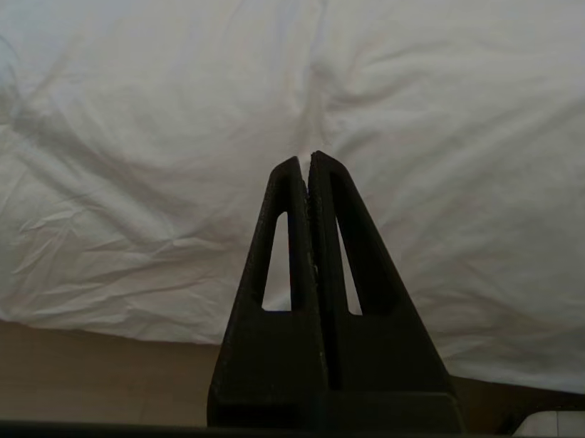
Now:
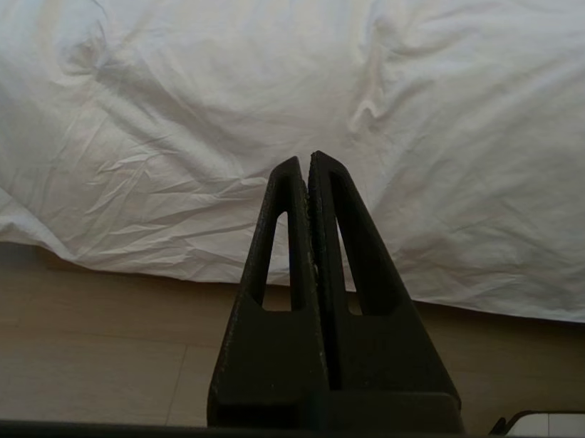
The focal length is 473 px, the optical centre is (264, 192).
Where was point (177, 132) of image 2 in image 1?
[102, 188]
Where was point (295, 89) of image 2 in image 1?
[225, 142]
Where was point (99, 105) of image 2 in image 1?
[17, 158]
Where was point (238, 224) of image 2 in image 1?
[178, 284]
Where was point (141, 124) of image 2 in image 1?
[63, 179]
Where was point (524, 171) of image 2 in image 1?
[487, 232]
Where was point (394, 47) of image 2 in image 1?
[335, 94]
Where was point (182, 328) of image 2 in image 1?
[143, 375]
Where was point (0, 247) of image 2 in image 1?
out of view
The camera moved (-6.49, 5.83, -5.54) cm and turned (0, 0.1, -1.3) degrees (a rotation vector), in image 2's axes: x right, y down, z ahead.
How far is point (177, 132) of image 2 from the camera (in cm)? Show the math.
In image 1: (102, 188)
Lens distortion: small
Without the rotation = (102, 188) rotated by (0, -0.1, 1.3) degrees = (101, 184)
Shift in x = 101 − 177 = -76 px
Pixels from centre = 101 − 264 = -163 px
Depth = (focal length × move right − pixels from centre × move ahead) / shift = (473 × (-6.49) − (-163) × (-5.54)) / (-76) = (-3069.77 − 903.02) / (-76) = -3972.79 / (-76) = 52.3 cm
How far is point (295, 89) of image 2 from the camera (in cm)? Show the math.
In image 1: (225, 142)
Lens distortion: small
Without the rotation = (225, 142) rotated by (0, -0.1, 1.3) degrees = (225, 141)
Shift in x = 225 − 295 = -70 px
Pixels from centre = 225 − 264 = -39 px
Depth = (focal length × move right − pixels from centre × move ahead) / shift = (473 × (-6.49) − (-39) × (-5.54)) / (-70) = (-3069.77 − 216.06) / (-70) = -3285.83 / (-70) = 46.9 cm
